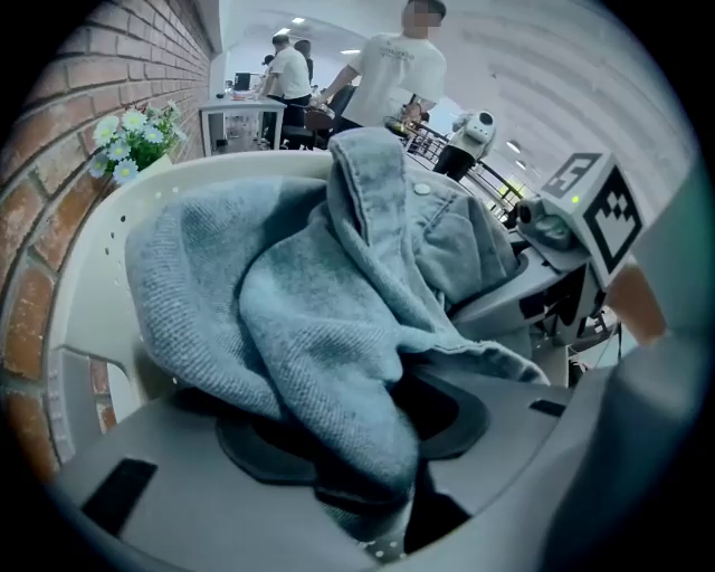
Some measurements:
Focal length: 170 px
Which has the larger depth value, point (301, 168) or point (229, 160)? -> point (301, 168)
Depth estimate for point (296, 142), please. -> 1.496 m
Could you estimate how far point (349, 229) is from the camera? -> 0.084 m
Which sits closer to the camera, point (270, 172) or point (316, 174), in this frame? -> point (270, 172)
So how far is point (301, 168) from point (316, 174)? -> 0.016 m
Tell me the distance between the camera and point (374, 268). -> 0.086 m
